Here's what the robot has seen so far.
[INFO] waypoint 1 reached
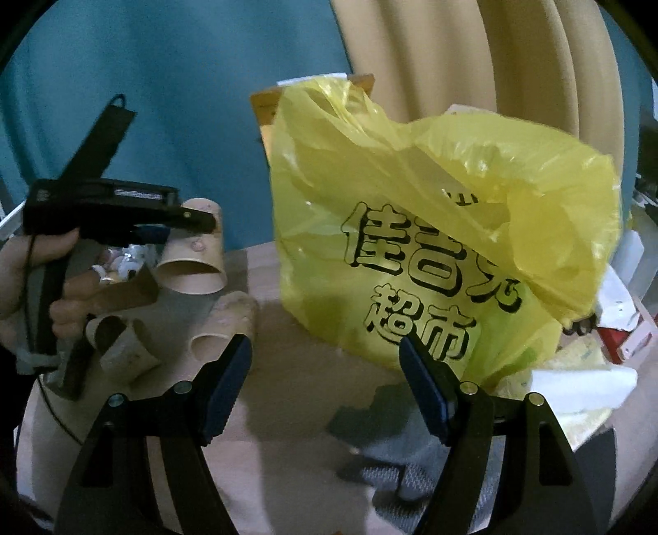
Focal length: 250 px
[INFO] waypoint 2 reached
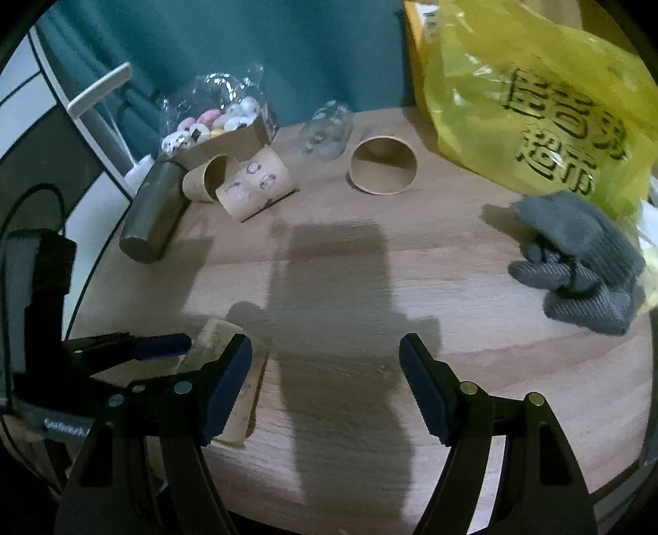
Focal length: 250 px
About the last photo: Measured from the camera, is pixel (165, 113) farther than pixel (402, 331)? yes
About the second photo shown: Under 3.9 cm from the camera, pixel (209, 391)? no
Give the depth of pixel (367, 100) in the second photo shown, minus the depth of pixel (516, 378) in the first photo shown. 25.5 cm
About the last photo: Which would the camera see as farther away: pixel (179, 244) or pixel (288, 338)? pixel (179, 244)
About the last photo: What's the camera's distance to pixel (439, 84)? 22.5 cm
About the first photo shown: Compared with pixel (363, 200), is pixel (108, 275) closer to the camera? no
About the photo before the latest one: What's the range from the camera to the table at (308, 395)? 22.5 cm
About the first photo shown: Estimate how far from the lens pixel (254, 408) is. 21.8 cm
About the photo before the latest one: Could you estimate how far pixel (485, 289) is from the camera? 16.3 cm
